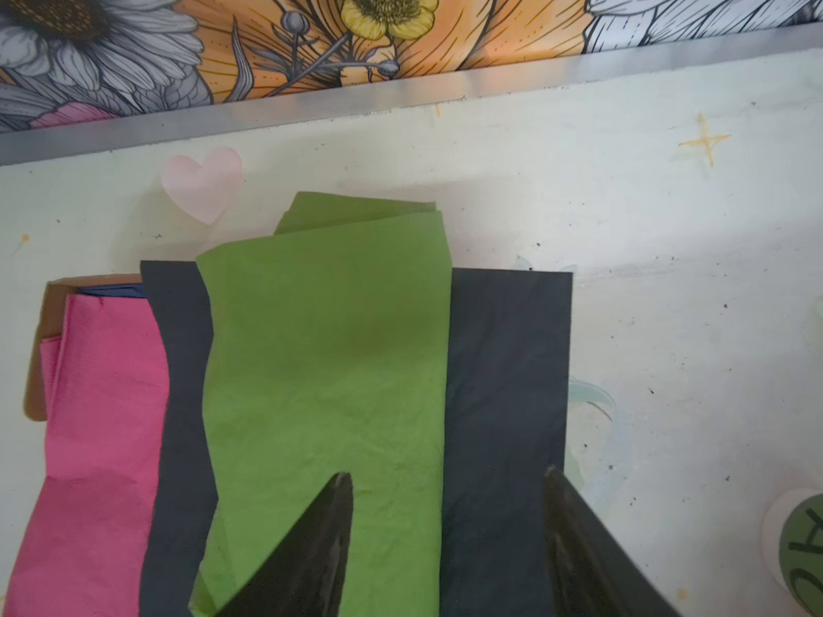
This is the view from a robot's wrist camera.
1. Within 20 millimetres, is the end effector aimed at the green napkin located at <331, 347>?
no
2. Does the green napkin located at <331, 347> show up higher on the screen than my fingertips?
Yes.
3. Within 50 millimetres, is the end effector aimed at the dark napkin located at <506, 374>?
yes
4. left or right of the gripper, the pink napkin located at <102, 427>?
Easy: left.
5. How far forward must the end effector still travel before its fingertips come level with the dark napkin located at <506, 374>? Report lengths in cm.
Roughly 5.9 centimetres ahead of the tips.
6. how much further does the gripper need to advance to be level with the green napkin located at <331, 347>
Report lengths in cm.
Still 6.9 centimetres.
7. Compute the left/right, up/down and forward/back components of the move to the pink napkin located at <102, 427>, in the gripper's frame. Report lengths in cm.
Move 16.9 centimetres left, 4.3 centimetres down and 6.6 centimetres forward.
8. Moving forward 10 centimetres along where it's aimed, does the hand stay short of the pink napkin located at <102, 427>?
no
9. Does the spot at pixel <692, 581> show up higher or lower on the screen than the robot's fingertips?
The spot at pixel <692, 581> is lower in the image.
